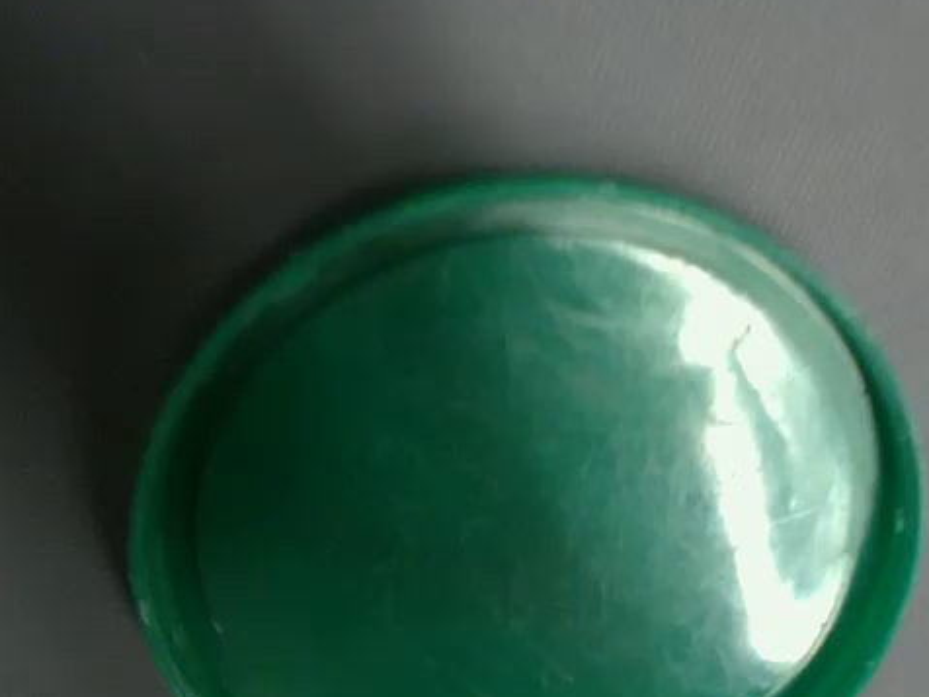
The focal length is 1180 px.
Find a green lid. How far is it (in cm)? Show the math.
Position in the image: (541, 451)
Opposite edges: (131, 554), (908, 430)
Span in the image = √((908 − 131)² + (554 − 430)²) = 787 px
Real span ≈ 8.8 cm
Depth = focal length × real span ÷ span in the image = 1180 × 8.8 ÷ 787 = 13.2 cm
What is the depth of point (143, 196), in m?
0.120
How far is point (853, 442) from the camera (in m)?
0.138
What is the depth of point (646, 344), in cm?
12.9
